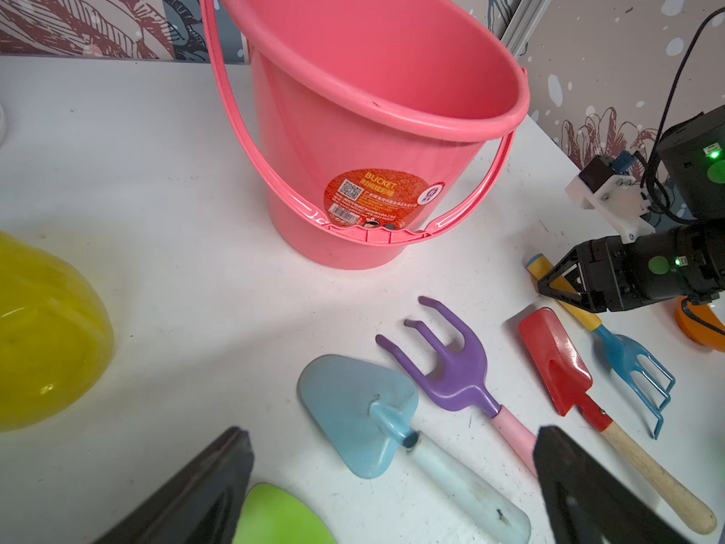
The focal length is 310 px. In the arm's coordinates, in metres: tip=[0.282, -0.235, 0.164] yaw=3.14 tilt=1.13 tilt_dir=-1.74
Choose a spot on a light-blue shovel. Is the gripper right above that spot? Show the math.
Light-blue shovel: at (360, 414)
Spot straight below the gripper: (322, 475)
Gap right in the image ≈ 0.018 m
Gap up in the image ≈ 0.033 m
Image right, in the arm's axes = (cos(yaw), sin(yaw)) = (cos(3.14), sin(3.14)) = (-1.000, 0.002)
Image up, in the arm's axes = (-sin(yaw), cos(yaw)) = (-0.002, -1.000)
Move = gap right * image right + gap up * image up = 0.018 * (-1.000, 0.002) + 0.033 * (-0.002, -1.000) = (-0.018, -0.033) m
Target = tip + move = (0.282, -0.235) + (-0.018, -0.033) = (0.264, -0.268) m
Length of the move = sqrt((-0.018)^2 + (-0.033)^2) = 0.038 m
Lined up (within 0.02 m)? 0.038 >= 0.02, so no
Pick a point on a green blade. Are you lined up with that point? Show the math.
Green blade: at (281, 517)
Spot straight below the gripper: (322, 475)
Gap right in the image ≈ -0.024 m
Gap up in the image ≈ -0.022 m
Image right, in the arm's axes = (cos(yaw), sin(yaw)) = (cos(3.14), sin(3.14)) = (-1.000, 0.002)
Image up, in the arm's axes = (-sin(yaw), cos(yaw)) = (-0.002, -1.000)
Move = gap right * image right + gap up * image up = -0.024 * (-1.000, 0.002) + (-0.022) * (-0.002, -1.000) = (0.024, 0.022) m
Target = tip + move = (0.282, -0.235) + (0.024, 0.022) = (0.306, -0.213) m
Length of the move = sqrt(0.024^2 + 0.022^2) = 0.033 m
Lined up (within 0.02 m)? 0.033 >= 0.02, so no
